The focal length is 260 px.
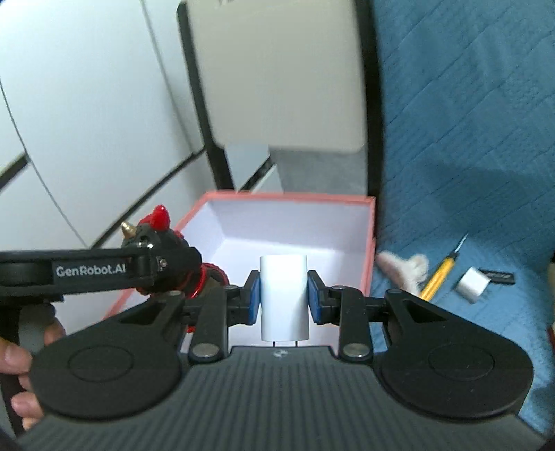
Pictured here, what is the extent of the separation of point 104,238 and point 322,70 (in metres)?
0.502

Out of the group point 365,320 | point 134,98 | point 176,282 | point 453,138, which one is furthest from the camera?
point 134,98

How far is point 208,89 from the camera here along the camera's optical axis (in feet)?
1.358

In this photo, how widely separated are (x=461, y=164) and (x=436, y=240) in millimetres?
136

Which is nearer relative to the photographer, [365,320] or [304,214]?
[365,320]

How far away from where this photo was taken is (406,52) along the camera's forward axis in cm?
23.5

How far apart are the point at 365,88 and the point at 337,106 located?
0.050 meters

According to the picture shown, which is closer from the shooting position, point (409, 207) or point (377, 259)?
point (409, 207)

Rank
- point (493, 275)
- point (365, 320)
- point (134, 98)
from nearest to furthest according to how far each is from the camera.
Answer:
1. point (365, 320)
2. point (493, 275)
3. point (134, 98)

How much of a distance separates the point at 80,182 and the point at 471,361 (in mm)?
547

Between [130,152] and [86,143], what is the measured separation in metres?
0.108

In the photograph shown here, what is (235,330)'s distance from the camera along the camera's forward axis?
14.29 inches

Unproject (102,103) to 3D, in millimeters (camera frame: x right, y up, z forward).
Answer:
(-345, 213, 380)

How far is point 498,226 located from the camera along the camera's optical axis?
30.0 cm

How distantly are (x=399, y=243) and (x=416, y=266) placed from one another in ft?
0.177

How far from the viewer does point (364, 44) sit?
0.253m

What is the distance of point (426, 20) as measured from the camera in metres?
0.200

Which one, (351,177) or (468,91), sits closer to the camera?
(468,91)

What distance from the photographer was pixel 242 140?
448 mm

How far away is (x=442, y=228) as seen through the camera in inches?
13.78

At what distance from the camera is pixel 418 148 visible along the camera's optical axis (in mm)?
297

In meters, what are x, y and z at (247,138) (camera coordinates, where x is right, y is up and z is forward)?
(-0.059, 0.132, 0.441)

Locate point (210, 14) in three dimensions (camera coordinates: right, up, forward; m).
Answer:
(-0.114, 0.325, 0.318)
